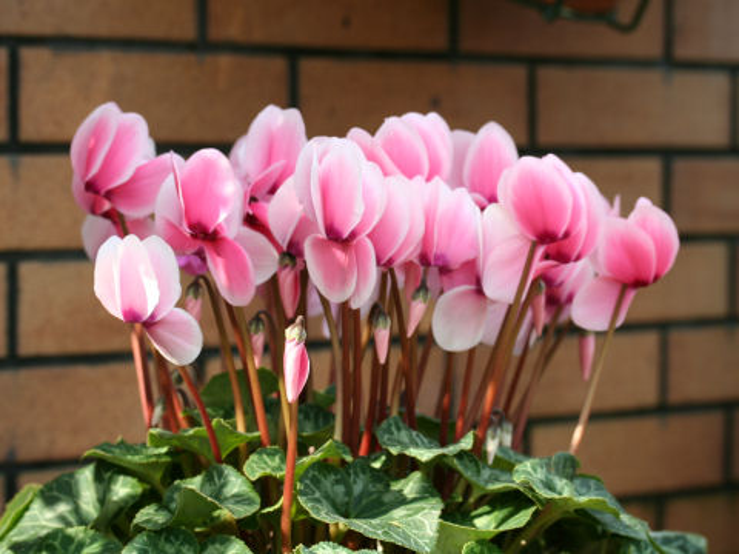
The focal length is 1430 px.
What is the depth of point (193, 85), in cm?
103.0
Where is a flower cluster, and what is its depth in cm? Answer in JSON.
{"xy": [362, 237], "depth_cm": 65.5}
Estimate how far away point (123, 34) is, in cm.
100.9
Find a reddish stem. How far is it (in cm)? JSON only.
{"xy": [142, 373], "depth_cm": 74.0}
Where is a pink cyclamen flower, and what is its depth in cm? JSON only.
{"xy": [341, 217], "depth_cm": 64.2}
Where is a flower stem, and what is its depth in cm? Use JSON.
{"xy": [502, 351], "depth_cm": 70.1}
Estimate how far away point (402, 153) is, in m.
0.709
